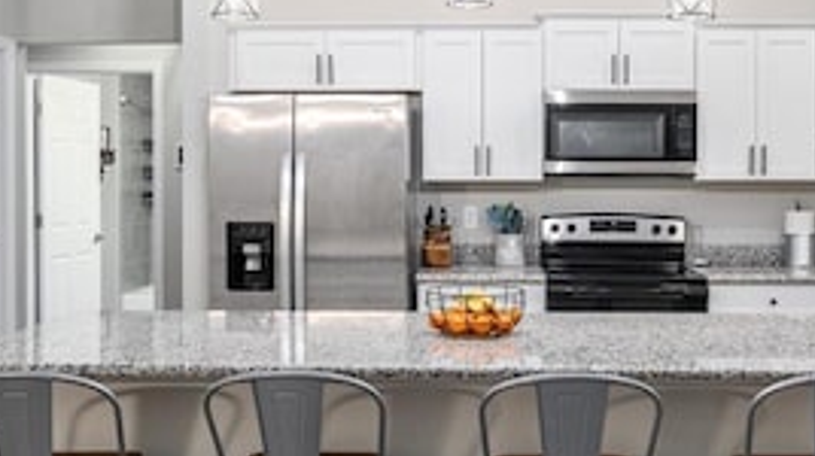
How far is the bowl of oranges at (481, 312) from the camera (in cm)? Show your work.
Endpoints: (426, 312), (523, 312)
Real span ~ 29.1 cm
Span in the image = 523 - 426 = 97 px
Focal length ~ 1120 px
Distance = focal length * real span / span in the image = 1120 * 29.1 / 97 = 336.0 cm
